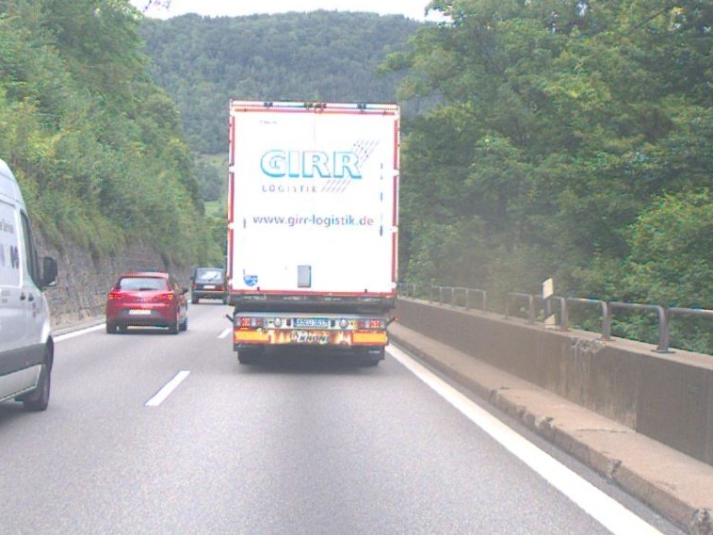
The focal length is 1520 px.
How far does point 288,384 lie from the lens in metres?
20.7

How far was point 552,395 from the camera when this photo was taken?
17829 mm

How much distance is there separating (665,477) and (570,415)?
4.68 m

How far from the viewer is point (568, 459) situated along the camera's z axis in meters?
12.9

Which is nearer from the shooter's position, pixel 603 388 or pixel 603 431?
pixel 603 431

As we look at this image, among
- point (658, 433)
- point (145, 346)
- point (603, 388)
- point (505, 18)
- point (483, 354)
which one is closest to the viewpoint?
point (658, 433)

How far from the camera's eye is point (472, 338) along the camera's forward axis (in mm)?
26441

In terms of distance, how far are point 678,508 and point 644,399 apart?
13.6 ft

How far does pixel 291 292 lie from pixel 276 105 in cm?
258

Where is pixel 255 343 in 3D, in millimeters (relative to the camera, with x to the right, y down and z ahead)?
(-1484, 1061, 22279)

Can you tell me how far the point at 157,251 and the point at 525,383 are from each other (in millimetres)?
57891

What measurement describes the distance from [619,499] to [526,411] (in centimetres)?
603

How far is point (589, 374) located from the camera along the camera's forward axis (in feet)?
54.3

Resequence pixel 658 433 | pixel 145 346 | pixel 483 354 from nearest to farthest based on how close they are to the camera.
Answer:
1. pixel 658 433
2. pixel 483 354
3. pixel 145 346

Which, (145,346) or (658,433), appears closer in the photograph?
(658,433)

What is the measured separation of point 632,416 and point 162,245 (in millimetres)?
65045

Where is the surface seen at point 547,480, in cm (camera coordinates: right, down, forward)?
(144, 153, 1148)

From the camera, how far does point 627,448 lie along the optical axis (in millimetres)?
12340

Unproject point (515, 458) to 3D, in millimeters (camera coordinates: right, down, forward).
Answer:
(1346, 1543, 12905)

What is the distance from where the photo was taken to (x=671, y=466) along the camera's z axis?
36.9 feet

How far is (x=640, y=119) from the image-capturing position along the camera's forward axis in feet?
144

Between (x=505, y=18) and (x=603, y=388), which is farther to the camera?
(x=505, y=18)

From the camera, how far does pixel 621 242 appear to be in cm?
4436
